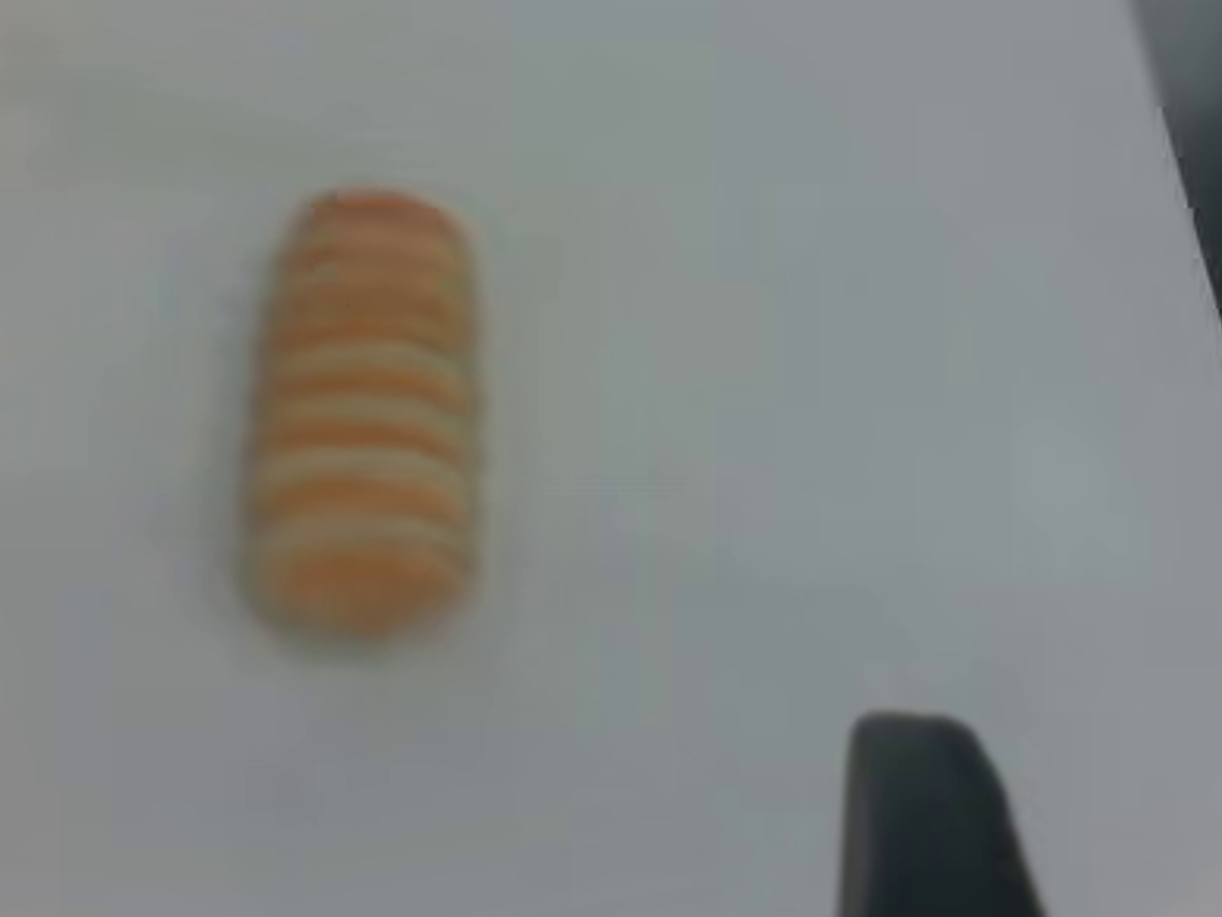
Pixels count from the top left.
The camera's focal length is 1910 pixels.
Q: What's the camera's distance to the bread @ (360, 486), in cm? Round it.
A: Roughly 49 centimeters.
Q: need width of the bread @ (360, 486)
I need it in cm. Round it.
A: I'd estimate 6 centimeters.
